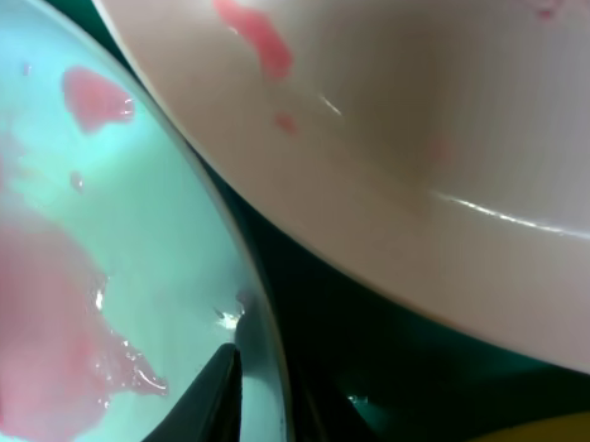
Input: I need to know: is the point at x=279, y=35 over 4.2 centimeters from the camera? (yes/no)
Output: yes
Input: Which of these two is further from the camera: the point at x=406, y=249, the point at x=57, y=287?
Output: The point at x=57, y=287 is more distant.
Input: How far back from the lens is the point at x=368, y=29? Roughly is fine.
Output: Maybe 7 centimeters.
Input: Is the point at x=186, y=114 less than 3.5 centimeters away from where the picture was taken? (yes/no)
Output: no
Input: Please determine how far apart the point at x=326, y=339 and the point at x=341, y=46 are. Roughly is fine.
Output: About 6 centimeters apart.
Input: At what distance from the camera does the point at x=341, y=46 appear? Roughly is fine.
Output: Its depth is about 8 centimeters.
